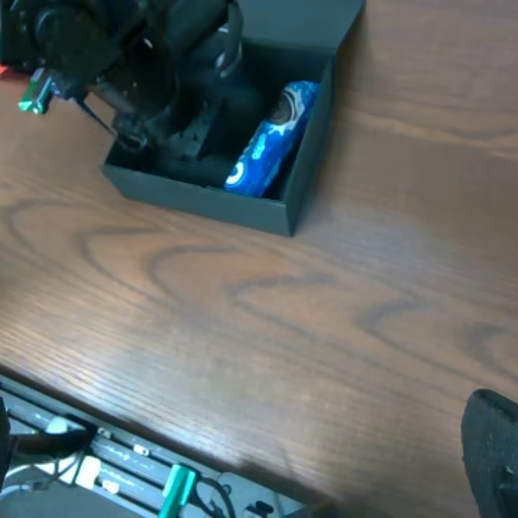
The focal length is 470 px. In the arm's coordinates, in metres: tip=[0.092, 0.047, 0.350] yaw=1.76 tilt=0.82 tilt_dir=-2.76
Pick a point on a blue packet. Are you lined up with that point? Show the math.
Blue packet: at (282, 128)
Going straight down, the gripper lands at: (307, 438)
Gap right in the picture ≈ -0.008 m
Gap up in the picture ≈ 0.298 m
Picture right, in the arm's axes = (cos(yaw), sin(yaw)) = (cos(1.76), sin(1.76)) = (-0.188, 0.982)
Picture up, in the arm's axes = (-sin(yaw), cos(yaw)) = (-0.982, -0.188)
Move = gap right × picture right + gap up × picture up = -0.008 × (-0.188, 0.982) + 0.298 × (-0.982, -0.188) = (-0.291, -0.064) m
Goal = tip + move = (0.092, 0.047) + (-0.291, -0.064) = (-0.199, -0.017) m
Length of the move = √((-0.291)² + (-0.064)²) = 0.298 m
Lined up (within 0.02 m)? 0.298 ≥ 0.02, so no
